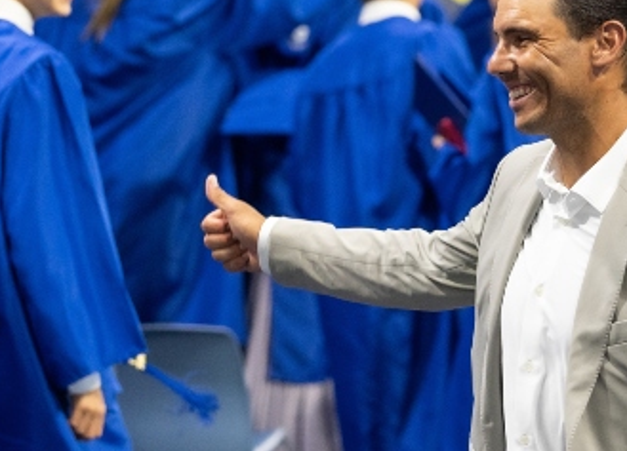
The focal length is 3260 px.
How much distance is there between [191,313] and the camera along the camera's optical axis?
425 inches

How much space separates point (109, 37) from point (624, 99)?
5.80m

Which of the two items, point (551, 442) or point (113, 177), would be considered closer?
point (551, 442)

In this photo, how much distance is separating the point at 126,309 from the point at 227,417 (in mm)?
1518

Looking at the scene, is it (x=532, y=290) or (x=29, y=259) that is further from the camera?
(x=29, y=259)

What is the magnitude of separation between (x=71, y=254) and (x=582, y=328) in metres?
2.62

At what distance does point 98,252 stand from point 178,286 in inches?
163

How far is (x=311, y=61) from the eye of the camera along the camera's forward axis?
10.9 metres

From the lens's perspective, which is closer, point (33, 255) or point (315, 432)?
point (33, 255)

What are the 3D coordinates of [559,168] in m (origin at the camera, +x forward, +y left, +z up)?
(4.44, -0.33, 0.08)

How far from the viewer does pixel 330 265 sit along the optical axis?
474 centimetres

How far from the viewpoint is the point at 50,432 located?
21.6 feet

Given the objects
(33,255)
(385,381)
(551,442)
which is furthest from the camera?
(385,381)

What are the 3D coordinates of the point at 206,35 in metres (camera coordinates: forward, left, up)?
(10.34, 0.34, 0.60)

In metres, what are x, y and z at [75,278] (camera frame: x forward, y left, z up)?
(6.60, 0.48, -0.11)

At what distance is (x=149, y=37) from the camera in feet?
33.3

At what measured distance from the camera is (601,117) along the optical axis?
4.44 m

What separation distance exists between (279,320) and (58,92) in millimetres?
3886

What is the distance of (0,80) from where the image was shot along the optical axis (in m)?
6.53

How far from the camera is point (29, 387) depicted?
21.6ft

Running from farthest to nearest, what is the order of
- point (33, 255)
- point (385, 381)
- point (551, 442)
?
point (385, 381) > point (33, 255) > point (551, 442)

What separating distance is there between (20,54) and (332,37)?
14.9 ft

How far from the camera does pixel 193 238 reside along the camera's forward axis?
35.4 ft
